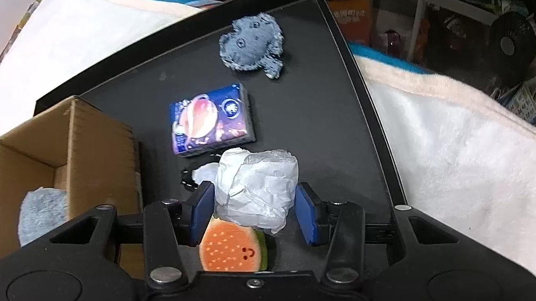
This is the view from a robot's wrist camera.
Prompt: Seen from the camera, which is farther off, the blue tissue pack seen at (212, 120) or the box seen at (71, 147)?
Options: the blue tissue pack | the box
Response: the blue tissue pack

Prompt: 2.9 centimeters: is the blue tissue pack seen at (212, 120) wider than that?
Options: No | Yes
Response: Yes

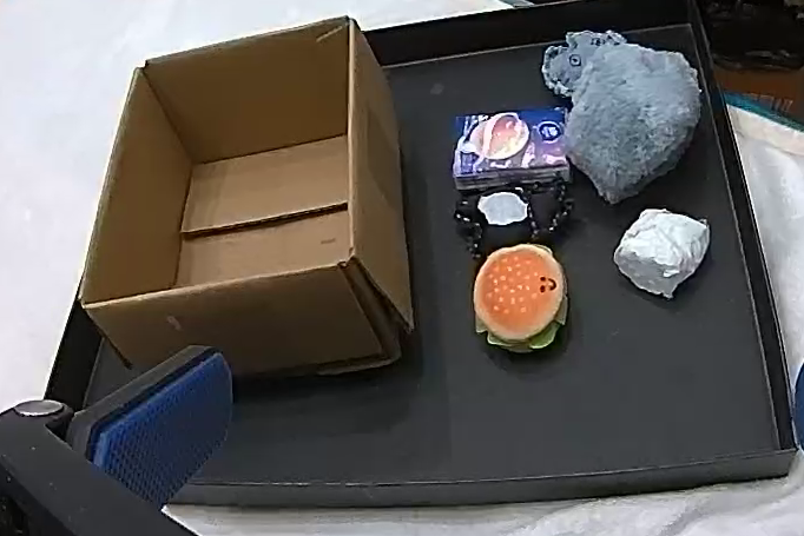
Prompt: 3 centimeters: is the fluffy blue-grey plush seen at (634, 97) wider than that?
Options: No | Yes
Response: Yes

